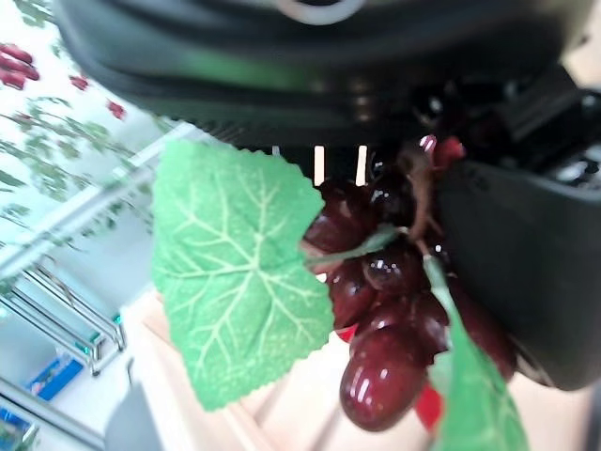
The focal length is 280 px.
From where the picture was taken, the surface at (x=407, y=419) is about 175 mm away.
From where the picture was taken, the surface at (x=288, y=327) is about 77 mm away.
A straight line from the surface at (x=286, y=312) to the surface at (x=505, y=316) would be 64 mm long.
Along the camera's viewing axis, the surface at (x=184, y=377) is 203 mm out.
The surface at (x=286, y=312) lies at roughly 77 mm from the camera.
From the viewpoint of this photo, the surface at (x=464, y=296) is 83 mm away.
Looking through the camera, the surface at (x=532, y=290) is about 73 mm away.
The range from the camera to the surface at (x=505, y=316) is 84 mm.
